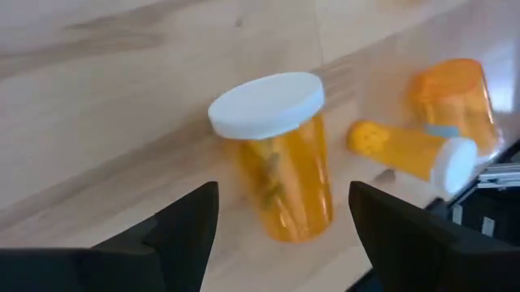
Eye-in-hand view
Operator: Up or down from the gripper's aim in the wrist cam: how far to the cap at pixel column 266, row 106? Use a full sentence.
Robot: In the tool frame, the cap at pixel column 266, row 106's up/down displacement from the approach line is 1.5 inches up.
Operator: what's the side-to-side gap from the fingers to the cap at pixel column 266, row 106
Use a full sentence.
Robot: Taken left-right from the claw, the cap at pixel column 266, row 106 is located 0.3 inches left.
